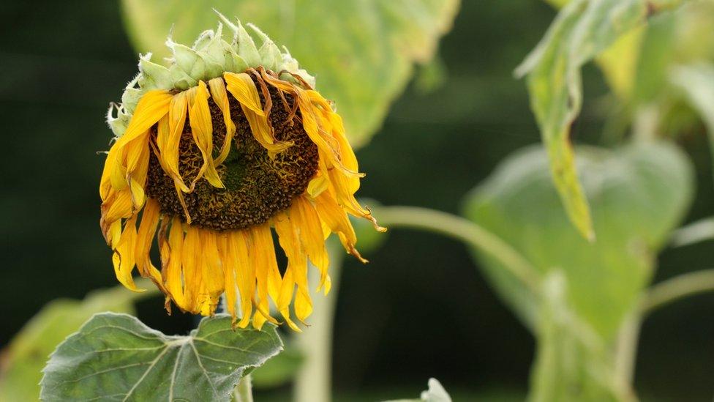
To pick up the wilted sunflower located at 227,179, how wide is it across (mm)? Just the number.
149
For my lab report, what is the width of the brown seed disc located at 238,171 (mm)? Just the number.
83
